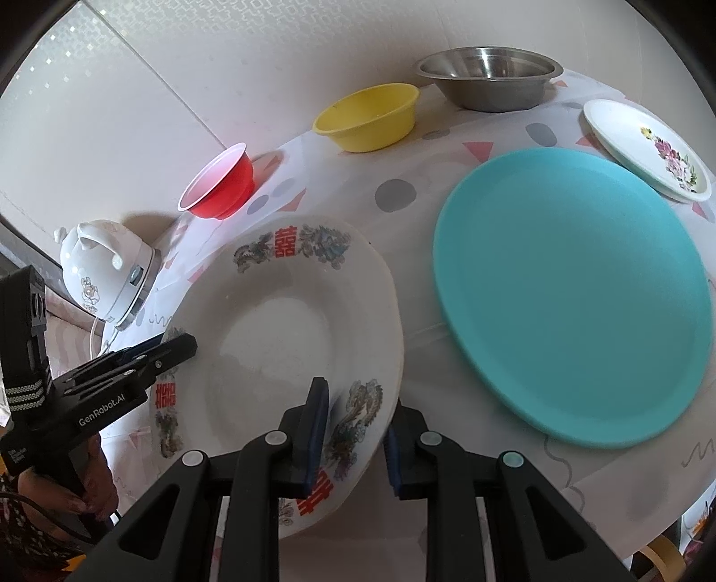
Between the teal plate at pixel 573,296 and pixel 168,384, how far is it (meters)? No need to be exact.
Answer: They're about 0.27 m apart.
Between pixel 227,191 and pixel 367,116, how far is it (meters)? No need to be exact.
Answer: They're about 0.20 m apart.
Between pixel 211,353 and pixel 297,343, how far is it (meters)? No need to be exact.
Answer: They're about 0.08 m apart.
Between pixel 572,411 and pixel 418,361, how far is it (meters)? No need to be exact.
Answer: They're about 0.08 m apart.
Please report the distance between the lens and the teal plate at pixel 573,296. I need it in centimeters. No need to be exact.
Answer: It's roughly 11 cm from the lens.
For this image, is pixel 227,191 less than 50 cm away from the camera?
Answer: yes
